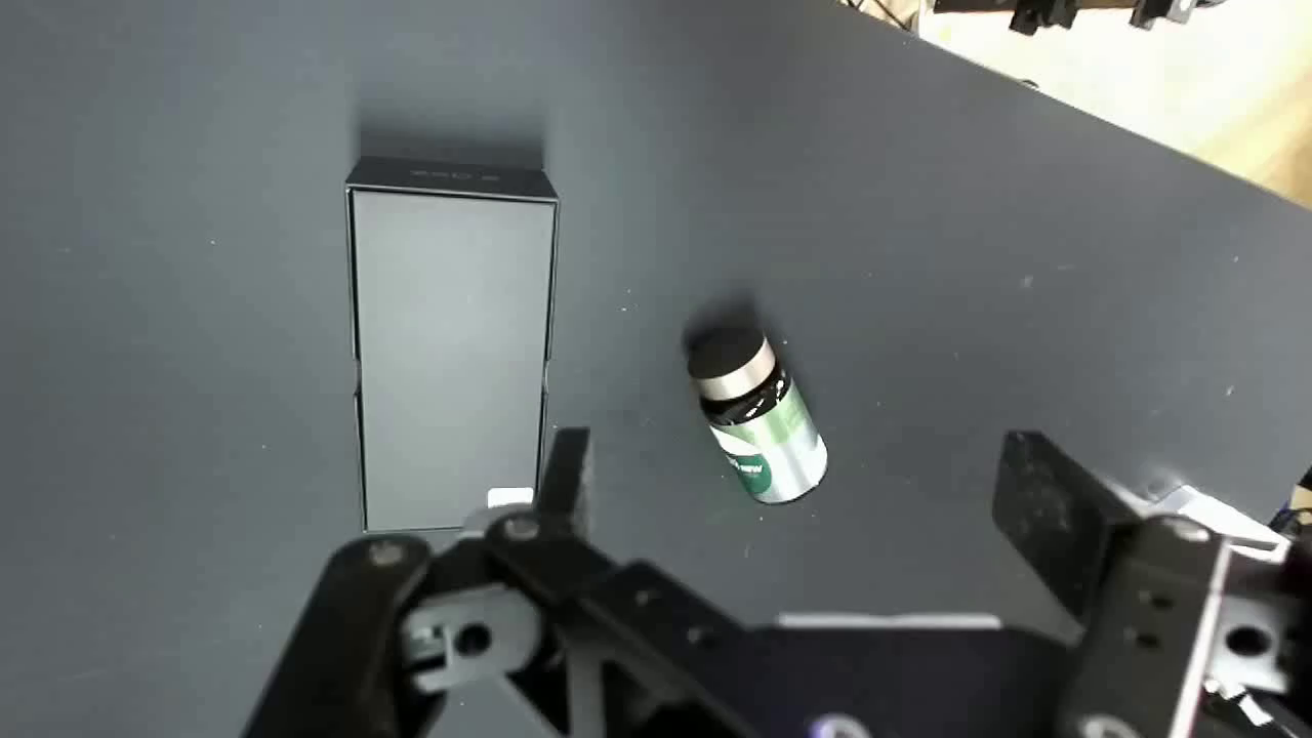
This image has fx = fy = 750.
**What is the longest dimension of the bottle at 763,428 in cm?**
~12.8cm.

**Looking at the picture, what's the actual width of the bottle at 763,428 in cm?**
~6.4cm.

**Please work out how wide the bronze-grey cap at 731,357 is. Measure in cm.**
~5.3cm.

